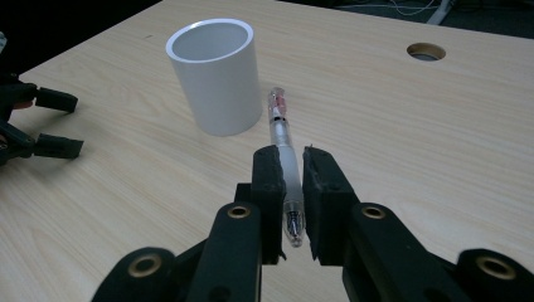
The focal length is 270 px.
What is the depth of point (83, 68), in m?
0.441
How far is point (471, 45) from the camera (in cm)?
38.3
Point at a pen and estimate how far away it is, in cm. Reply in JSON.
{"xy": [294, 220], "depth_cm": 9.1}
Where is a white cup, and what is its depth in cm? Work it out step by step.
Position in the image: (210, 47)
Edges: (207, 21), (221, 134)
Size in the image = √((221 - 207)² + (134 - 21)²) = 114 px
Actual size ≈ 12.2 cm
Distance from the camera = focal length · actual size / size in the image = 270 · 12.2 / 114 = 28.9 cm
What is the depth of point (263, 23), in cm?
48.7
